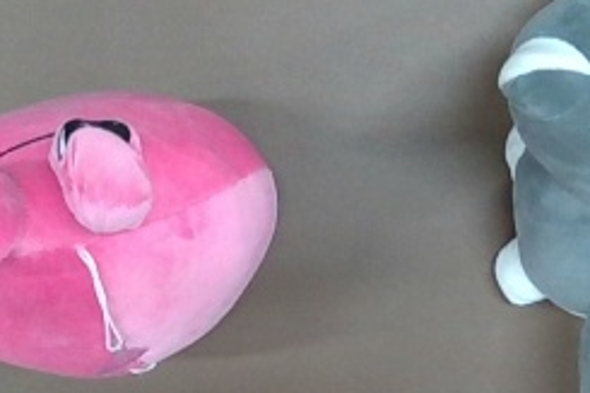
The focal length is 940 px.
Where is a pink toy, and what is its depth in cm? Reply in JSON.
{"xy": [87, 227], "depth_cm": 38.3}
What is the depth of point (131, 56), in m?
0.553
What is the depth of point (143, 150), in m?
0.413
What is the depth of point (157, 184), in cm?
41.7
